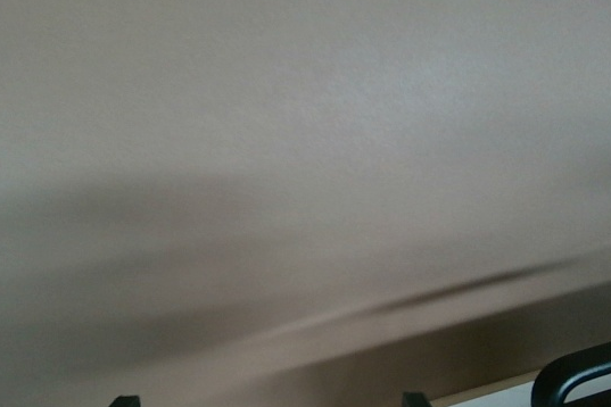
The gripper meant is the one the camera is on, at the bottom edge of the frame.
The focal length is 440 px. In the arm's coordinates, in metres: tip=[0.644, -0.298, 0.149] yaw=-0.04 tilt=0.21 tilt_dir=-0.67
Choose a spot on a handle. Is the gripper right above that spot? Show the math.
Handle: at (607, 396)
Where the gripper would land: (249, 280)
Gap right in the picture ≈ 0.177 m
Gap up in the picture ≈ -0.038 m
Picture right, in the arm's axes = (cos(yaw), sin(yaw)) = (cos(-0.04), sin(-0.04)) = (0.999, -0.040)
Picture up, in the arm's axes = (-sin(yaw), cos(yaw)) = (0.040, 0.999)
Move = gap right × picture right + gap up × picture up = 0.177 × (0.999, -0.040) + (-0.038) × (0.040, 0.999) = (0.175, -0.045) m
Target = tip + move = (0.644, -0.298) + (0.175, -0.045) = (0.819, -0.343) m
Distance to move = √(0.175² + (-0.045)²) = 0.181 m
Lined up (within 0.02 m)? 0.181 ≥ 0.02, so no
